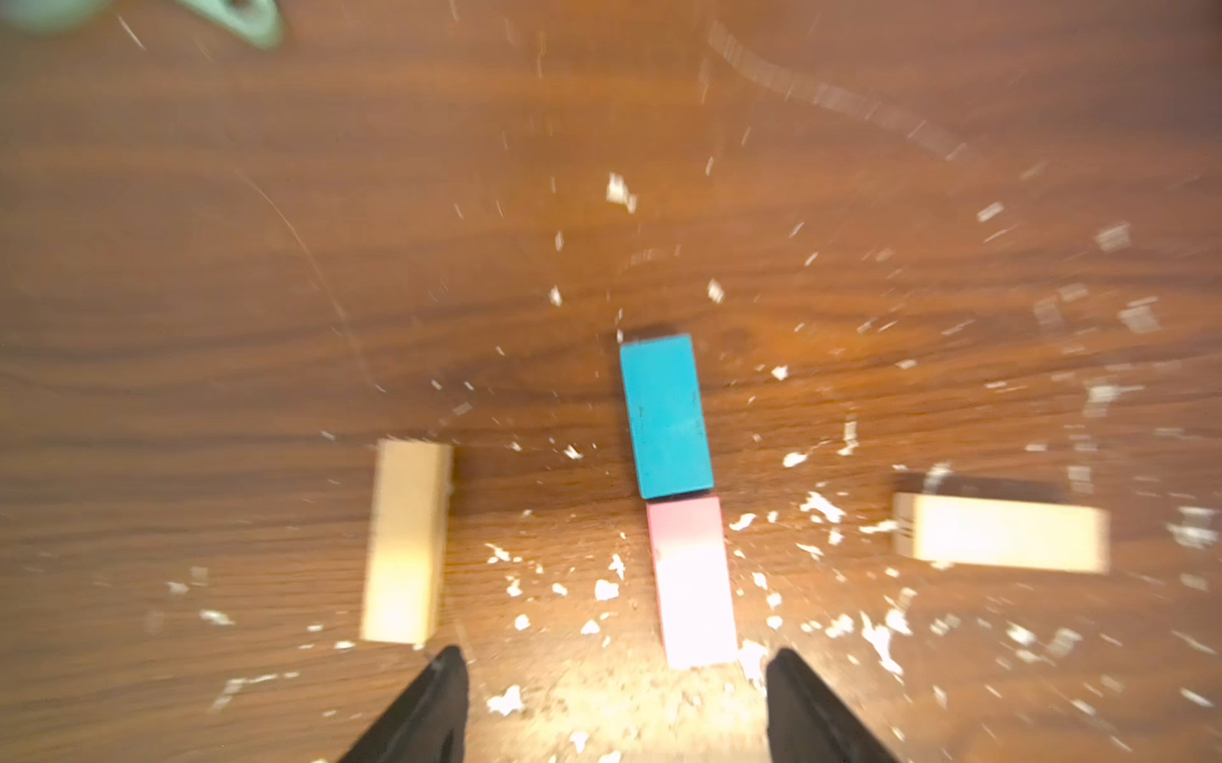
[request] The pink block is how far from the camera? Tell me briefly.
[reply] About 6.7in from the camera.
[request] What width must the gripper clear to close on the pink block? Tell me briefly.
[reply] I'd put it at 1.1in.
